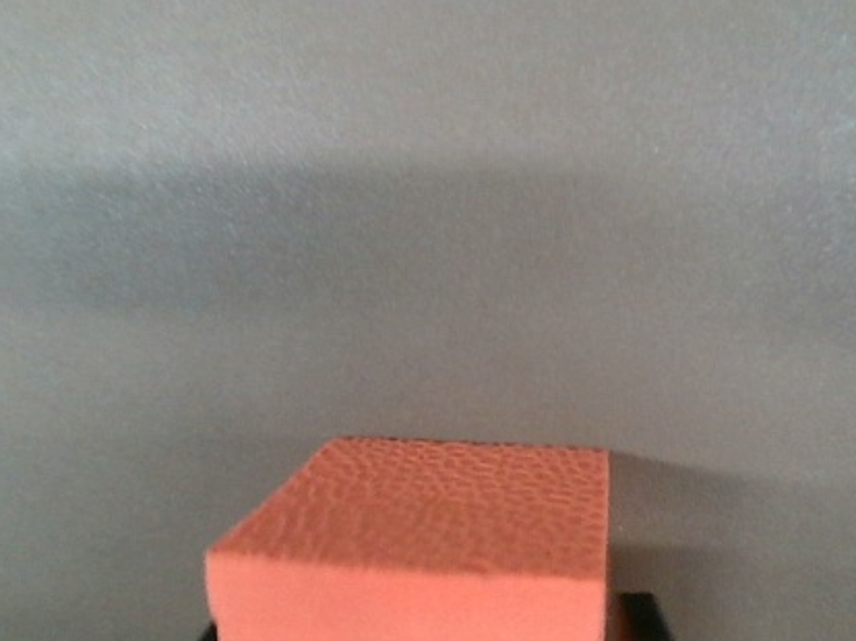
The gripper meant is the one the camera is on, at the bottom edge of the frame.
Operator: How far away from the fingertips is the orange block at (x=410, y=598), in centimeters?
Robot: 4.9 centimeters from the fingertips.
